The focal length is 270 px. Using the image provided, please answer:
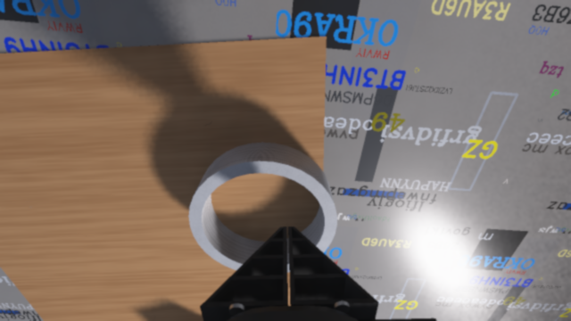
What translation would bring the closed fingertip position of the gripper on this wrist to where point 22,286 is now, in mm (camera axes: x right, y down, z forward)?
(-226, 67, 83)

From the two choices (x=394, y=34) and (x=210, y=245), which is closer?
(x=394, y=34)

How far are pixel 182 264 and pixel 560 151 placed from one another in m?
0.277

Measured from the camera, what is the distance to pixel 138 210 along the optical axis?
19.2 centimetres

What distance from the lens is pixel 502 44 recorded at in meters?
0.140

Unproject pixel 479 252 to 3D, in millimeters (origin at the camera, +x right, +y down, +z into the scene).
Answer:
(154, 73, 213)

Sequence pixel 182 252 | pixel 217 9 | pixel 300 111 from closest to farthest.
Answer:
1. pixel 217 9
2. pixel 300 111
3. pixel 182 252

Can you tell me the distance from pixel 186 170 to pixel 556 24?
8.59 inches

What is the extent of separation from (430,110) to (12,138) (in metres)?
0.252

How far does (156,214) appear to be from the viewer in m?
0.193

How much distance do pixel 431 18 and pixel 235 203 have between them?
158mm

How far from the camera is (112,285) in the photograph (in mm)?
231

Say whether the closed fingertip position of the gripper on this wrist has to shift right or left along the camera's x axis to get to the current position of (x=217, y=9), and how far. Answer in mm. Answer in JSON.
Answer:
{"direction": "left", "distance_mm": 35}

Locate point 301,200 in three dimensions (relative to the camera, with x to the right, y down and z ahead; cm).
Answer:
(1.1, 2.8, 18.7)

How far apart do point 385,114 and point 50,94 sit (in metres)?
0.192

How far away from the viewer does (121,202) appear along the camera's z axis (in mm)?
188

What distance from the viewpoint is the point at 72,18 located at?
0.440ft

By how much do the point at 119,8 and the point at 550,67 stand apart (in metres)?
0.226

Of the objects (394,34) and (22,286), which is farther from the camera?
(22,286)

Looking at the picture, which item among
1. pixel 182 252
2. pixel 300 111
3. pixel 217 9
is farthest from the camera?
pixel 182 252

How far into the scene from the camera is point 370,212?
194 mm

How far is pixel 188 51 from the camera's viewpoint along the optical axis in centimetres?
14.1

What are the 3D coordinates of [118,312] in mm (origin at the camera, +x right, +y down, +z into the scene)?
(-154, 140, 249)

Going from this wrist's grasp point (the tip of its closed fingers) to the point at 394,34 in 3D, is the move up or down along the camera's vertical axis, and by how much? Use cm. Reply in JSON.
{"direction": "up", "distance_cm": 10.5}

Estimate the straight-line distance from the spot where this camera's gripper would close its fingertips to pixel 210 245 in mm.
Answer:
59

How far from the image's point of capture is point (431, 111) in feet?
0.517
